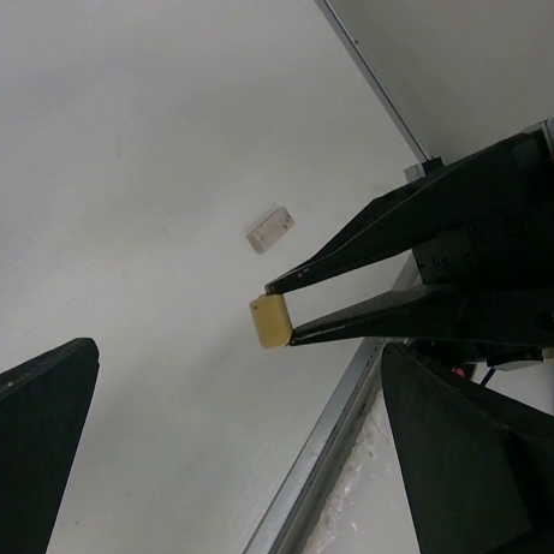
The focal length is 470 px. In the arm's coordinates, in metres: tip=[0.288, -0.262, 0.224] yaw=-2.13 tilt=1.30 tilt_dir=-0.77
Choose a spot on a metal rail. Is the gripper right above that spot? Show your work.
Metal rail: at (337, 410)
Going straight down, the gripper lands at: (54, 406)
Error right in the picture ≈ 0.260 m
Error up in the picture ≈ 0.018 m
Picture right, in the arm's axes = (cos(yaw), sin(yaw)) = (cos(-2.13), sin(-2.13)) = (-0.531, -0.848)
Picture up, in the arm's axes = (-sin(yaw), cos(yaw)) = (0.848, -0.531)
Move = error right × picture right + error up × picture up = 0.260 × (-0.531, -0.848) + 0.018 × (0.848, -0.531) = (-0.123, -0.230) m
New position = tip + move = (0.288, -0.262) + (-0.123, -0.230) = (0.165, -0.492) m
Distance to move = √((-0.123)² + (-0.230)²) = 0.261 m
Lined up (within 0.02 m)? 0.261 ≥ 0.02, so no
